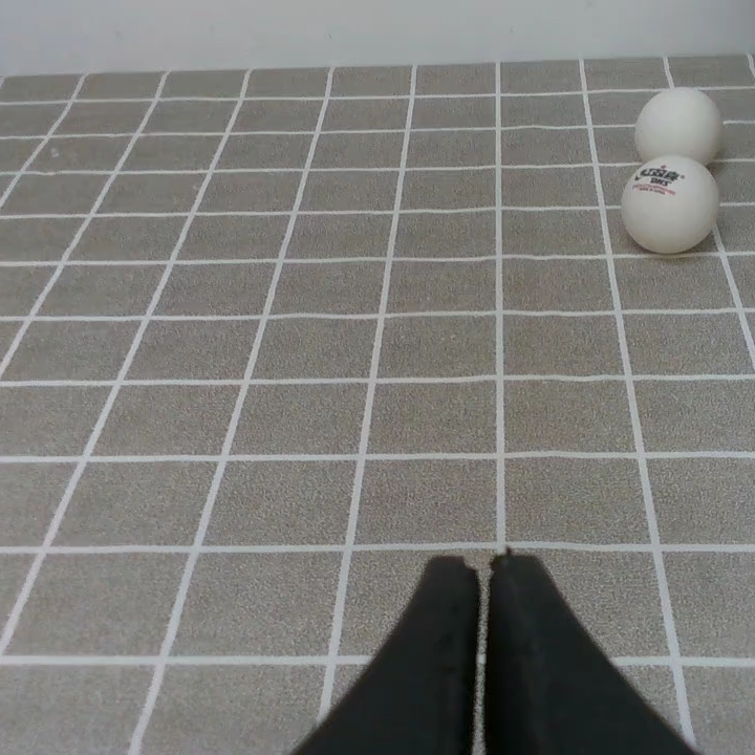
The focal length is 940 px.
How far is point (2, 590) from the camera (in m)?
0.28
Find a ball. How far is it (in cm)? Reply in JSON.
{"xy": [670, 197], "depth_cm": 40.2}
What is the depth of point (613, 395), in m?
0.35
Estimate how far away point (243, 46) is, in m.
0.55
